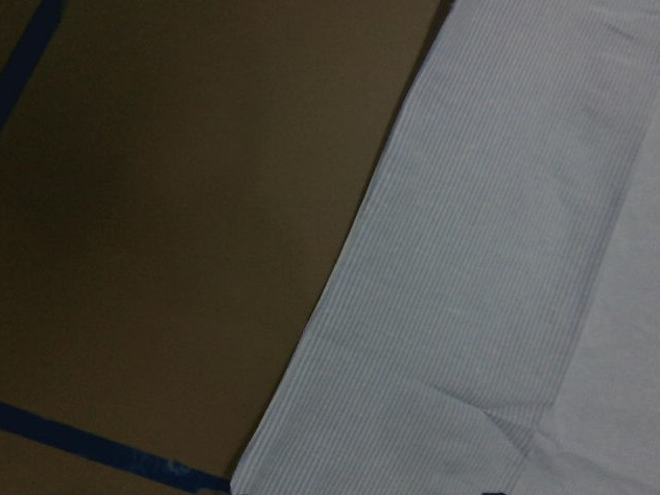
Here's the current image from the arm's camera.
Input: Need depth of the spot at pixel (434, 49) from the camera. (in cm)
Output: 24.0 centimetres.
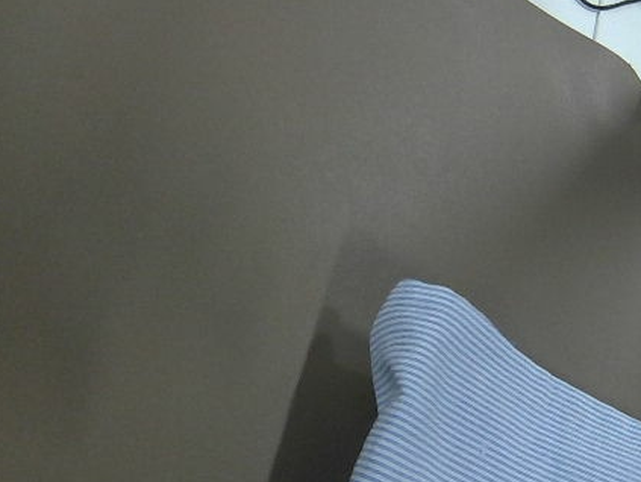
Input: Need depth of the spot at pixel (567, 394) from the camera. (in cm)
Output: 30.1 centimetres.
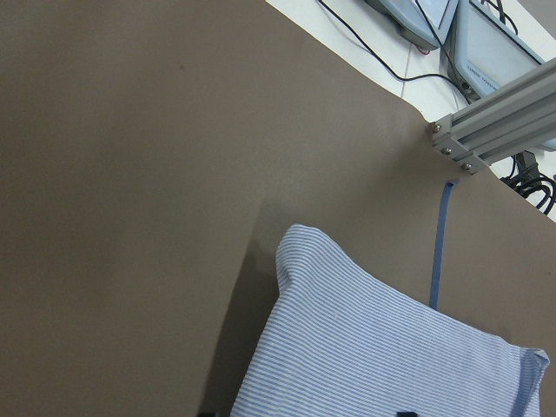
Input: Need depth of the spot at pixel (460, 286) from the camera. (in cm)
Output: 38.5 centimetres.
